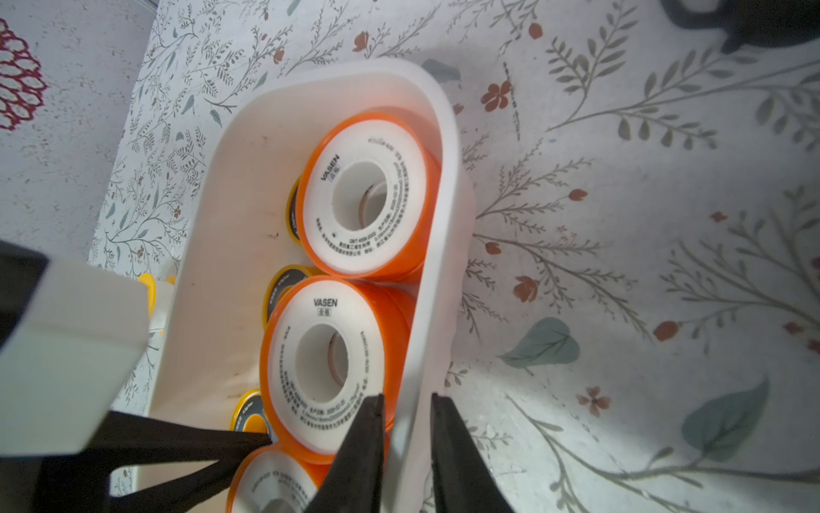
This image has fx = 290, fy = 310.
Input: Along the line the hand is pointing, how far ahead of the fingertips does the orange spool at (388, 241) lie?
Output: 1.8 inches.
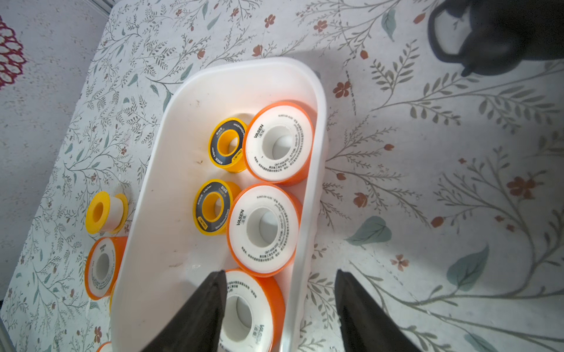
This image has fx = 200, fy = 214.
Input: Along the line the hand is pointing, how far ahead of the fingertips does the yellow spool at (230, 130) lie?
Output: 6.0 inches.
